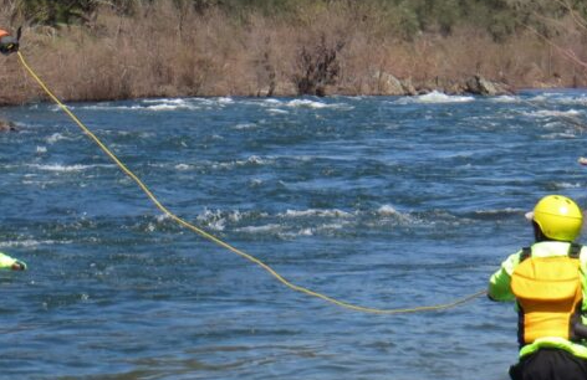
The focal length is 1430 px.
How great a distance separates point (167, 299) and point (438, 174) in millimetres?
12247

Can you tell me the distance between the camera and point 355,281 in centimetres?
1536

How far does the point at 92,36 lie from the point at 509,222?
125 ft

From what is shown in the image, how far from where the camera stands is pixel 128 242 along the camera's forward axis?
18.2 metres

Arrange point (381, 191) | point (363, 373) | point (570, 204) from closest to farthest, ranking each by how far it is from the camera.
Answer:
point (570, 204) < point (363, 373) < point (381, 191)

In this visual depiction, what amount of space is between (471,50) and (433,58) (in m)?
4.46

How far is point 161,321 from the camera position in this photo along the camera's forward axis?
1322 cm

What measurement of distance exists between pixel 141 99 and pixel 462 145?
19.5 metres

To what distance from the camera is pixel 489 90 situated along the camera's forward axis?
56.3 metres

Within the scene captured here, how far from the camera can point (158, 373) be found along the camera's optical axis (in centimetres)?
1102

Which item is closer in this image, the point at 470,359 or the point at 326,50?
the point at 470,359

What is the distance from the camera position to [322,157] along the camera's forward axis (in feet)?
95.8

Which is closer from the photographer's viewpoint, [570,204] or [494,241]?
[570,204]

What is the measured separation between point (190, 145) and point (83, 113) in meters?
10.9

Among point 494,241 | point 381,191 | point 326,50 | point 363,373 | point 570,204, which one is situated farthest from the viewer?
point 326,50

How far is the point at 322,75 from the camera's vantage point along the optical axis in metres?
55.4

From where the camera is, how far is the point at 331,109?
145 feet

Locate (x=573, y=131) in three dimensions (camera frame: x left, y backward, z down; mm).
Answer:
(-6409, -32852, -1346)

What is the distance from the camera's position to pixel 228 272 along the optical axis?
16046mm

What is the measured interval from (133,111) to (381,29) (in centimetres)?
1888

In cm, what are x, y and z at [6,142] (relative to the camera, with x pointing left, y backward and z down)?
(626, -3120, -104)

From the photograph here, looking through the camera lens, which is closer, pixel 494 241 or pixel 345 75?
pixel 494 241

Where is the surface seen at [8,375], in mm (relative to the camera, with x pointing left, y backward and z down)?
(2189, -10893, 1425)
